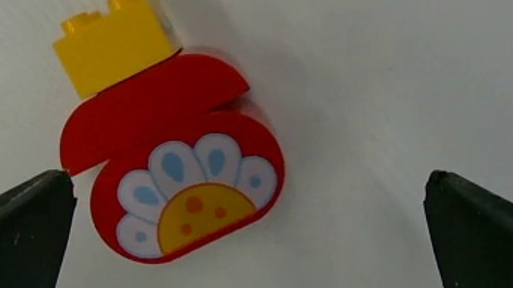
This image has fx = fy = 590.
**How long is the yellow brick, measured along its longest visible side (inches)?**
1.3

**How wide is the yellow brick from the gripper's point of view (inches)?**
0.9

**depth of the yellow brick
Report lengths in inches.**
6.9

